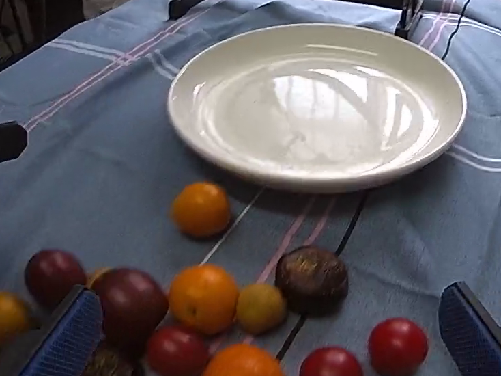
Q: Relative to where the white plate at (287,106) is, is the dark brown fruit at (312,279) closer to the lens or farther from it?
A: Closer.
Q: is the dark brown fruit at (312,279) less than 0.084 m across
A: Yes.
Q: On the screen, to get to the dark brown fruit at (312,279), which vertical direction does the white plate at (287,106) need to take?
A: Down.
